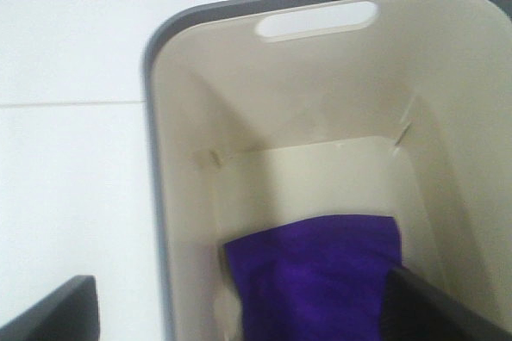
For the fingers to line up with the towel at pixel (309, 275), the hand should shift 7 cm right.
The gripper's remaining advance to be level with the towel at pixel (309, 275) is 24 cm.
